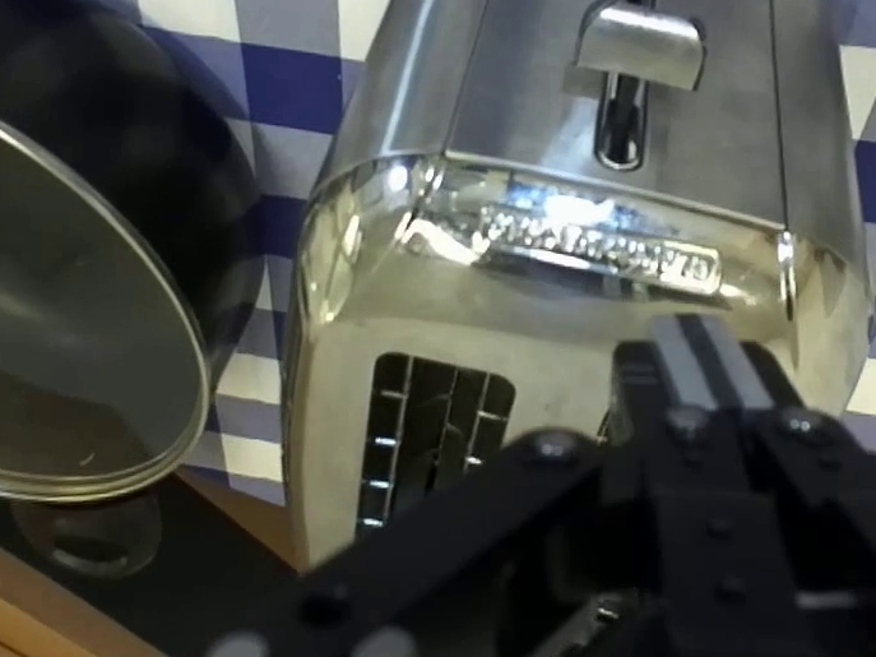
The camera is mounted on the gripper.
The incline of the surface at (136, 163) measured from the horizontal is 83°.
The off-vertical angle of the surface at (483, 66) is 8°.
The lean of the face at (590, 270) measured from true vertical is 48°.
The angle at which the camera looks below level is 43°.
